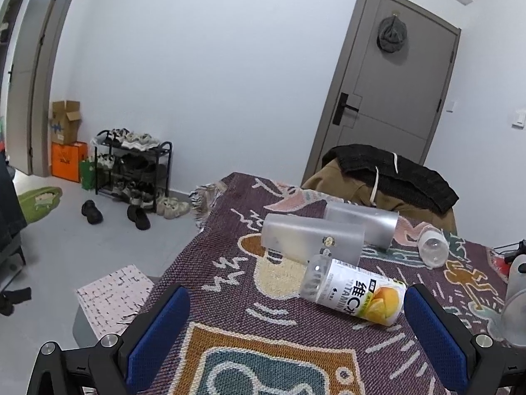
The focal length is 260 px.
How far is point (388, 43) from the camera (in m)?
1.407
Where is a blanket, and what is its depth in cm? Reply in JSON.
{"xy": [251, 379], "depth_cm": 19.7}
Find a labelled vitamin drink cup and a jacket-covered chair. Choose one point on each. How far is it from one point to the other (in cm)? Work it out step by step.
Labelled vitamin drink cup: at (354, 292), depth ≈ 28.8 cm
Jacket-covered chair: at (385, 183), depth ≈ 83.4 cm
Gap in the image plane ≈ 30.1 cm
Depth gap = 83.4 - 28.8 = 54.6 cm
Distance = √(gap in the image plane² + depth gap²) = √(30.1² + 54.6²) = 62.3 cm
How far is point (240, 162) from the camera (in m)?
1.827
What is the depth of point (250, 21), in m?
1.411
